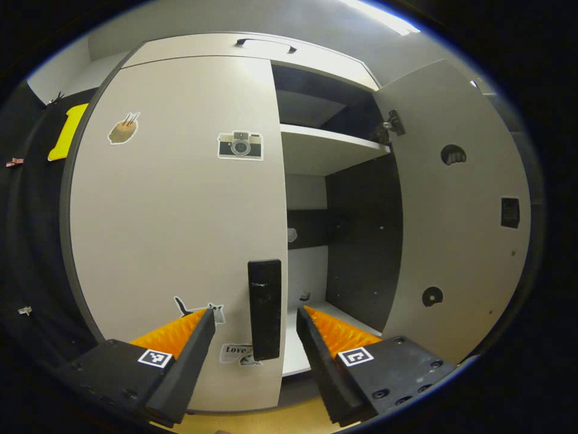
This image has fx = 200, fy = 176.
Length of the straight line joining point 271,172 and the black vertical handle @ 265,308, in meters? 0.156 meters
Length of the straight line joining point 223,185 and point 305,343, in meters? 0.171 meters
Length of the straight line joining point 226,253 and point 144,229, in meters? 0.088 meters
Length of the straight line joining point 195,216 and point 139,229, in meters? 0.062 meters
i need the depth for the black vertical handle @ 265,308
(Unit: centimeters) 15.9 centimeters
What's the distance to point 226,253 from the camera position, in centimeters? 18.0 centimeters
